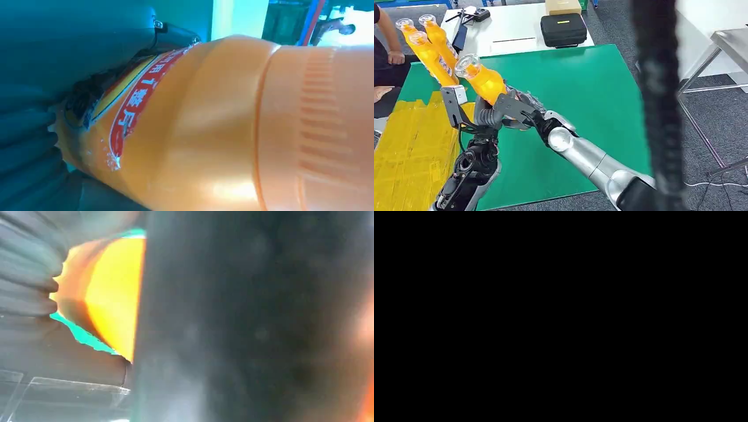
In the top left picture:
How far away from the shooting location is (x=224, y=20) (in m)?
0.750
